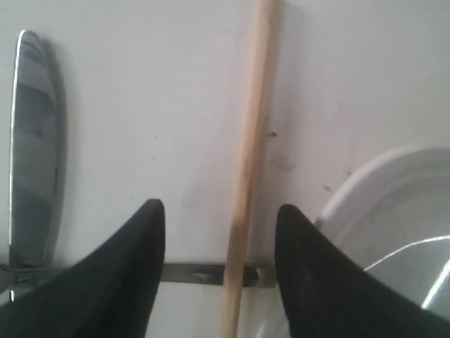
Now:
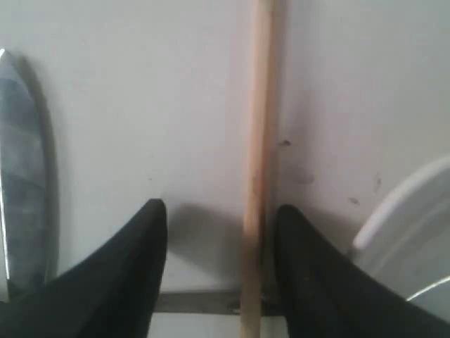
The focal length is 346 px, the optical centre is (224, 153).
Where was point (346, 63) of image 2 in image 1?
[327, 71]
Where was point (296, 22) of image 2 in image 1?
[288, 33]
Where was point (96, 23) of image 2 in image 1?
[116, 17]
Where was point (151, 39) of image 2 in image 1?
[164, 36]
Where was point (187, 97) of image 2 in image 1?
[191, 89]
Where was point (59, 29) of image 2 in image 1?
[81, 19]
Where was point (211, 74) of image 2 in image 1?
[213, 70]
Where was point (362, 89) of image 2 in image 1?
[338, 94]
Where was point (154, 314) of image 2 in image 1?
on the gripper
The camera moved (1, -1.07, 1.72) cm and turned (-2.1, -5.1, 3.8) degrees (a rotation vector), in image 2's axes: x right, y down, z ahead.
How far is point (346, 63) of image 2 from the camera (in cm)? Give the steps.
Same point in image 1: (327, 71)
Lens distortion: small
With the camera's turn undone = (327, 71) rotated by (2.1, 5.1, -3.8) degrees = (356, 47)
Parallax in y = 47 - 63 = -16 px
Pixels from centre = 47 - 153 = -106 px
Depth = (focal length * move down - pixels from centre * move ahead) / parallax = (346 * (-1.07) - (-106) * 1.72) / (-16) = (-370.22 - (-182.32)) / (-16) = -187.9 / (-16) = 11.7 cm
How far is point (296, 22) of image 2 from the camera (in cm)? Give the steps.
Same point in image 1: (288, 33)
Lens distortion: small
With the camera's turn undone = (288, 33) rotated by (2.1, 5.1, -3.8) degrees = (313, 11)
Parallax in x = 313 - 296 = 17 px
Pixels from centre = 313 - 224 = 89 px
Depth = (focal length * move right - pixels from centre * move ahead) / parallax = (346 * 1 - 89 * 1.72) / 17 = (346 - 153.08) / 17 = 192.92 / 17 = 11.3 cm
